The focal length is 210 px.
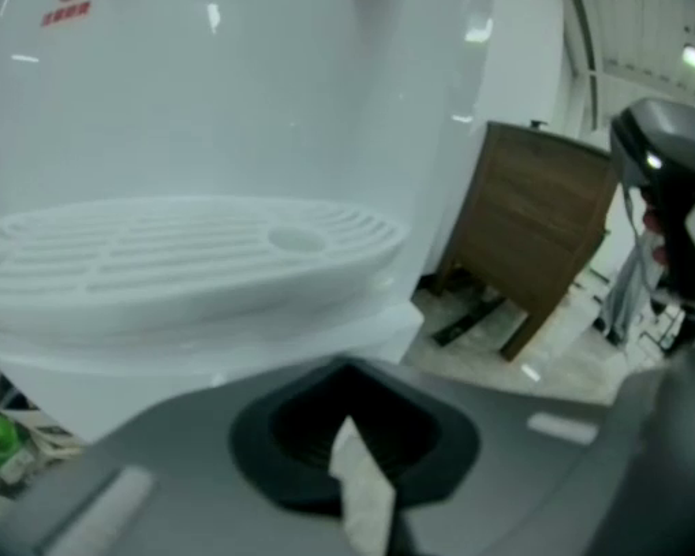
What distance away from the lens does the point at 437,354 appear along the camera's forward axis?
62.1 centimetres

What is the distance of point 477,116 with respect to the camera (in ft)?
1.69

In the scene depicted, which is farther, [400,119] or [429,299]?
[429,299]

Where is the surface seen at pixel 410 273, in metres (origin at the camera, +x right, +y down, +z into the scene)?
(0.038, -0.002, 0.122)

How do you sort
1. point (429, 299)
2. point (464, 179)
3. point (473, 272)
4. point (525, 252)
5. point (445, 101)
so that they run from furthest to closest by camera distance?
1. point (429, 299)
2. point (473, 272)
3. point (464, 179)
4. point (525, 252)
5. point (445, 101)

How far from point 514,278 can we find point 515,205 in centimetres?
24.7

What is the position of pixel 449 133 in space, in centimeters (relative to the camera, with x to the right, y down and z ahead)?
(5.2, -7.1, 8.2)

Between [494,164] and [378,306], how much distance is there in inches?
31.44

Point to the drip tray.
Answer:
(167, 249)

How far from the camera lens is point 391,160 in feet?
0.31

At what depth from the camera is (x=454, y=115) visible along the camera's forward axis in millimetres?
78

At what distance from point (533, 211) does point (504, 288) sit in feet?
0.93

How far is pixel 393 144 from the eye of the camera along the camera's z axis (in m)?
0.09

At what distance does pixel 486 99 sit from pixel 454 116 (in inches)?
32.01

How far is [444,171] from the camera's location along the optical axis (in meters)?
0.09

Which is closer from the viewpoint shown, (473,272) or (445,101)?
(445,101)

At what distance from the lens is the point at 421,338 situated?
66.6cm

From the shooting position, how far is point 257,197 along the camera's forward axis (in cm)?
8.6
